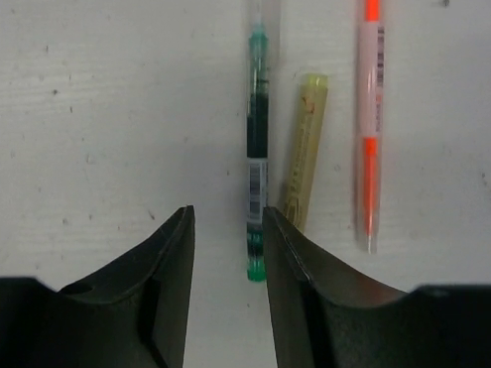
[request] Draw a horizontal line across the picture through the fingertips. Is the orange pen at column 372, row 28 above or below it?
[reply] above
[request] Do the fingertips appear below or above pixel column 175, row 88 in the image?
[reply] below
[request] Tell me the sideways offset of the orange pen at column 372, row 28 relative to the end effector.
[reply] 6.1 centimeters to the right
